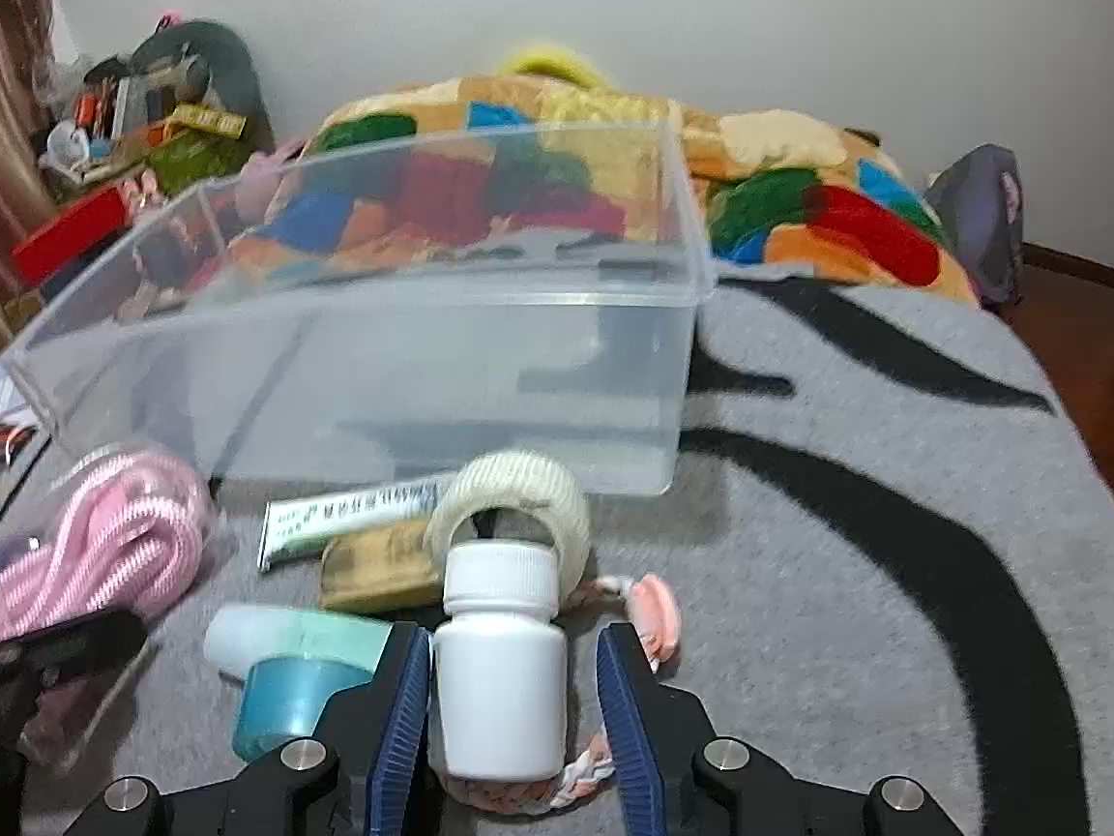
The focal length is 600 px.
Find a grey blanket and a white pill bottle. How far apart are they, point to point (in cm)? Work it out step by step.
Grey blanket: pixel (887, 536), depth ≈ 15.0 cm
White pill bottle: pixel (500, 654), depth ≈ 11.5 cm
Gap in the image plane ≈ 11.5 cm
Depth gap = 15.0 − 11.5 = 3.5 cm
Distance = √(gap in the image plane² + depth gap²) = √(11.5² + 3.5²) = 12.0 cm
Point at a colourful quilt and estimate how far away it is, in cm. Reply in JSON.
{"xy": [785, 187], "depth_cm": 56.5}
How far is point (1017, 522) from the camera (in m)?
0.14
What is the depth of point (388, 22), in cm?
125.8
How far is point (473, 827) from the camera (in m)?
0.12
